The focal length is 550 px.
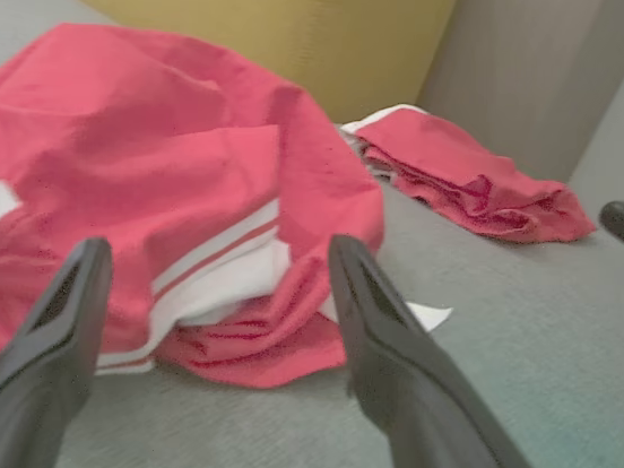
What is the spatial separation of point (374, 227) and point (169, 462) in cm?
15.2

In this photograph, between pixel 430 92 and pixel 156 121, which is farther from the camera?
pixel 430 92

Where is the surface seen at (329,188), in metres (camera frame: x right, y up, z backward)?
(0.009, 0.026, -0.316)

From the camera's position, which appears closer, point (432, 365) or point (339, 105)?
point (432, 365)

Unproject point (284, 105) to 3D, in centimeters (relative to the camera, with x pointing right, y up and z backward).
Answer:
(-1.7, 7.7, -33.1)

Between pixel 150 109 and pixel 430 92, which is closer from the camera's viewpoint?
pixel 150 109

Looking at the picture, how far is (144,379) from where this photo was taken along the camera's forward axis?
0.207 metres

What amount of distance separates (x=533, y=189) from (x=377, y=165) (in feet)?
0.390

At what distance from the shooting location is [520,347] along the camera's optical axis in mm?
323

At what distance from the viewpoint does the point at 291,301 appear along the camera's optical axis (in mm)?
242

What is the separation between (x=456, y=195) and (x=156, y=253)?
307 millimetres

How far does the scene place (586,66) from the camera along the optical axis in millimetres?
863

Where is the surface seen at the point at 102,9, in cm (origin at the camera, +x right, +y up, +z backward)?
(-41.7, 45.2, -103.9)

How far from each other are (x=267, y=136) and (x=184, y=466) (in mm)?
146

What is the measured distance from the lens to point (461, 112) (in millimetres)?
926

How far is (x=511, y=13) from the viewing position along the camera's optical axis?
2.800ft

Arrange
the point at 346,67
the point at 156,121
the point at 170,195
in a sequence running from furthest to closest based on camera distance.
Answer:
the point at 346,67 → the point at 156,121 → the point at 170,195

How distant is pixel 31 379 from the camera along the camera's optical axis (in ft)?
0.220

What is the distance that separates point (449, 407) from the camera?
7.3 centimetres

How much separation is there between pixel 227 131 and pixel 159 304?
99 millimetres

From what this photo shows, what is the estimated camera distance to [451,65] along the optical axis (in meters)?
0.922

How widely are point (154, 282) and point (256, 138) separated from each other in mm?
95

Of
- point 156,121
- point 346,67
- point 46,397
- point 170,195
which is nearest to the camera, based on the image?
point 46,397
